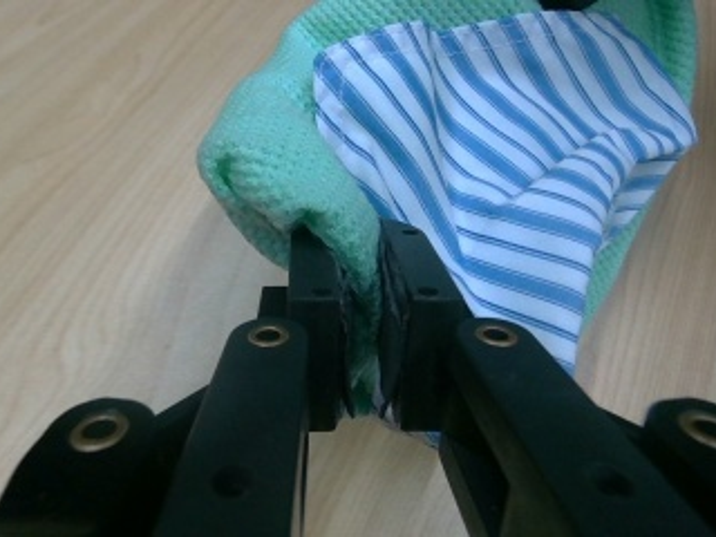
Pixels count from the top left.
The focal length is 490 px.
- nearer to lens (the point at (57, 137) / the point at (714, 34)): the point at (57, 137)
- true distance the point at (473, 189) to the point at (119, 330): 12.8 cm
- how much farther the point at (119, 330) is than the point at (473, 189): 2.6 cm
- the point at (325, 446) distance from lens: 15.3 cm
- the point at (238, 66) range from camera: 23.1 cm
- estimated depth of the point at (647, 81): 15.3 cm
- the point at (238, 66) → the point at (325, 446) length: 18.0 cm
